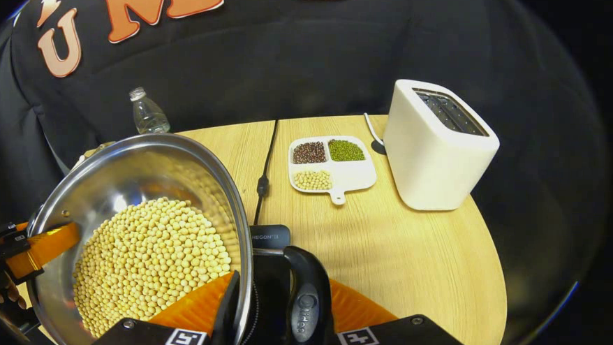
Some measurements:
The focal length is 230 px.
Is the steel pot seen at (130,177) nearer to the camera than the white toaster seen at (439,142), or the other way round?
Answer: the steel pot
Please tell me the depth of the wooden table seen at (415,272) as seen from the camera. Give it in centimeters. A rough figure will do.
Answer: 25cm
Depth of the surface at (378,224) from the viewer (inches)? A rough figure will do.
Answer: 12in
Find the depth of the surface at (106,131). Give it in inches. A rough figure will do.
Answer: 22in
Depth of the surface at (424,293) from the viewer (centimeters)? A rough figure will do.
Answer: 23cm
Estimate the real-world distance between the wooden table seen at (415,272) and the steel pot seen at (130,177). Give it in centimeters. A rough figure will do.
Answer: 36cm
